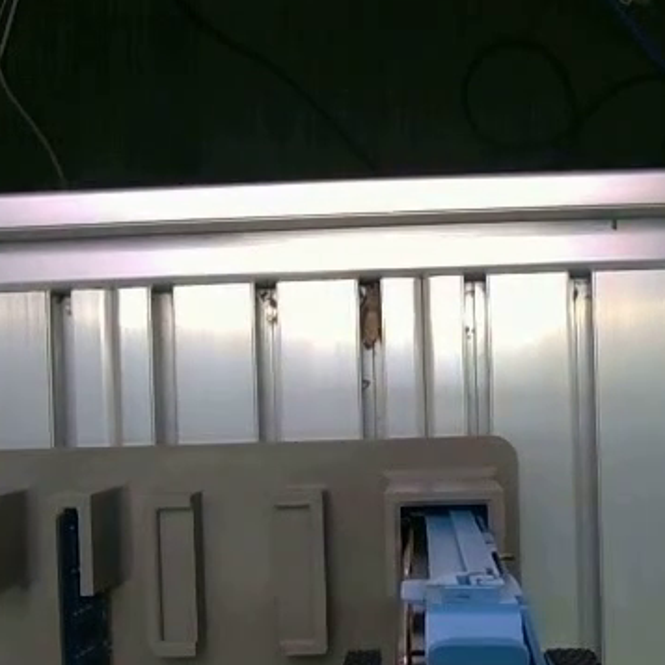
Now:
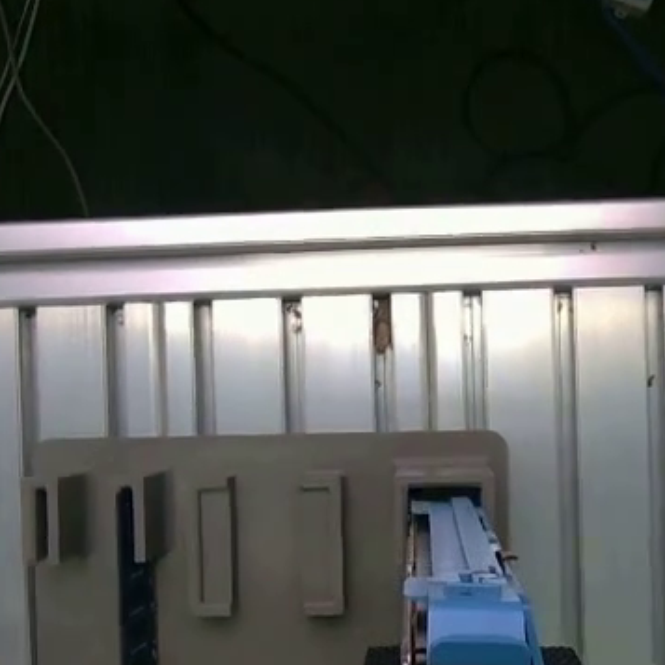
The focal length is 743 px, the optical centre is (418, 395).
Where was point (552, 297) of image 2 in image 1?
[567, 282]
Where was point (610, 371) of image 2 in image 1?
[634, 367]
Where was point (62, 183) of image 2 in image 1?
[44, 176]
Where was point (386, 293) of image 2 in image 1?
[375, 277]
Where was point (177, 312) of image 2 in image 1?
[133, 300]
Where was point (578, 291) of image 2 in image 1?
[597, 275]
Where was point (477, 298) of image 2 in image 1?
[481, 284]
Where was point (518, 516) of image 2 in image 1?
[530, 534]
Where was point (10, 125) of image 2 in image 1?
out of view
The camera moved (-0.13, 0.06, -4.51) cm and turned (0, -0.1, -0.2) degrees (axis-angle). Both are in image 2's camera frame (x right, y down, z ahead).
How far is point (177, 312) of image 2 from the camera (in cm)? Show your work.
Match in image 1: (133, 300)
Lens distortion: small
Corrected for the turn = (133, 300) rotated by (0, 0.1, 0.2) degrees = (135, 299)
Shift in x = 135 − 177 = -42 px
Pixels from centre = 135 − 418 = -283 px
Depth = (focal length × move right − pixels from centre × move ahead) ÷ shift = (743 × (-0.13) − (-283) × (-4.51)) ÷ (-42) = (-96.59 − 1276.33) ÷ (-42) = -1372.92 ÷ (-42) = 32.7 cm
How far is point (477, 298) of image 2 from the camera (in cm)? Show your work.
Match in image 1: (481, 284)
Lens distortion: small
Corrected for the turn = (481, 284) rotated by (0, 0.1, 0.2) degrees = (483, 284)
Shift in y = 284 − 298 = -14 px
Pixels from centre = 284 − 395 = -111 px
Depth = (focal length × move down − pixels from centre × move ahead) ÷ shift = (743 × 0.06 − (-111) × (-4.51)) ÷ (-14) = (44.58 − 500.61) ÷ (-14) = -456.03 ÷ (-14) = 32.6 cm
